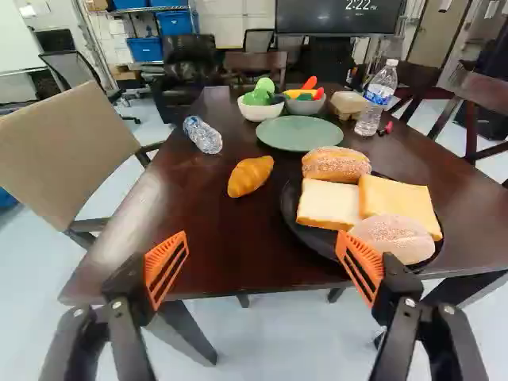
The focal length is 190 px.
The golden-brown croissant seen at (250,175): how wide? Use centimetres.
6.4 cm

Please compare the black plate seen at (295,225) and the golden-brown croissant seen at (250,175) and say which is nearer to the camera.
The black plate

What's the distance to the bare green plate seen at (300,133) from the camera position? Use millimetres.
568 mm

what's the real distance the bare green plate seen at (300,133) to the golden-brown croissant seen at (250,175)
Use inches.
11.6 in

